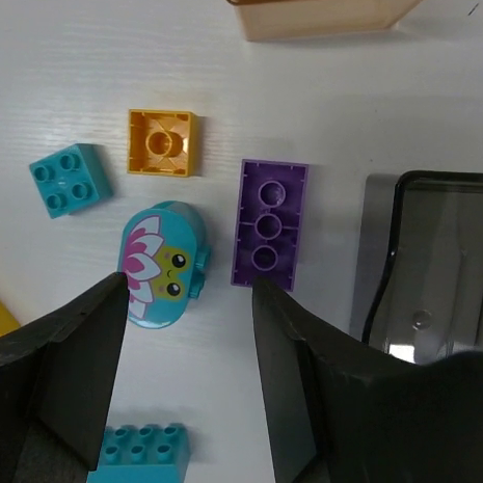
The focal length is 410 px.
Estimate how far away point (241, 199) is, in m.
0.198
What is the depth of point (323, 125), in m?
0.208
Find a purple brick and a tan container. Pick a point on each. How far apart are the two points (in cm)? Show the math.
Purple brick: at (272, 187), depth ≈ 19.7 cm
Tan container: at (272, 10), depth ≈ 15.5 cm
Gap across the image ≈ 6.4 cm
Depth gap = 19.7 − 15.5 = 4.2 cm
Total distance = √(gap across the image² + depth gap²) = √(6.4² + 4.2²) = 7.7 cm
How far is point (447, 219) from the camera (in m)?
0.207
